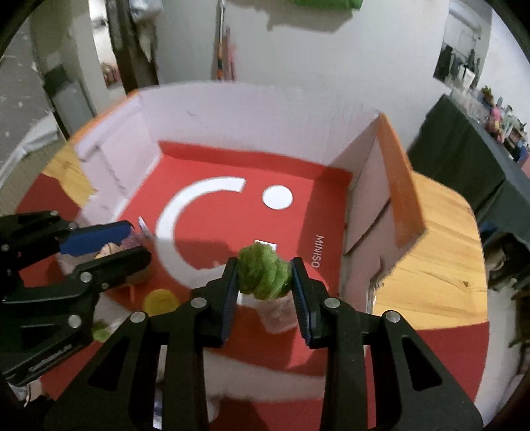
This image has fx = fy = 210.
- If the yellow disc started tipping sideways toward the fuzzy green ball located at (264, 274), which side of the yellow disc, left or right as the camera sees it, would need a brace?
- Right
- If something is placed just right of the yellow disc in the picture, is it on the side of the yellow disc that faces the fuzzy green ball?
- Yes
